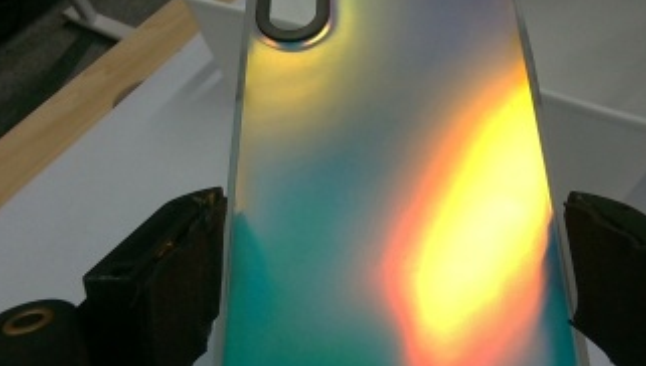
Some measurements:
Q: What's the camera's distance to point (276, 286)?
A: around 0.080m
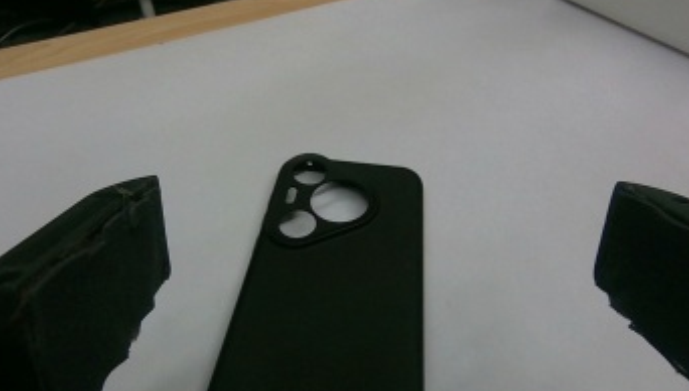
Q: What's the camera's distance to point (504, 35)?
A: around 0.372m
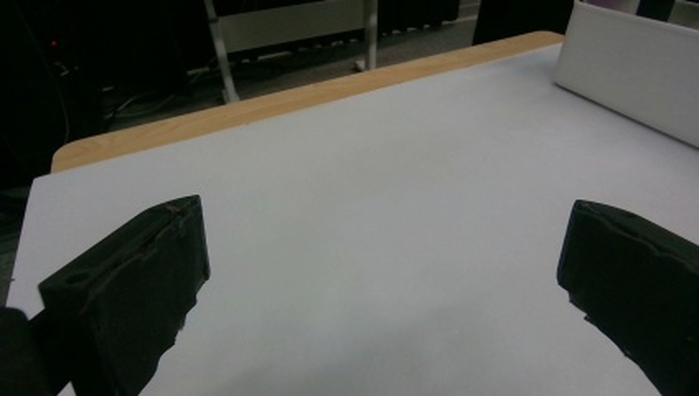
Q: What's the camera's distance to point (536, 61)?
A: around 0.503m
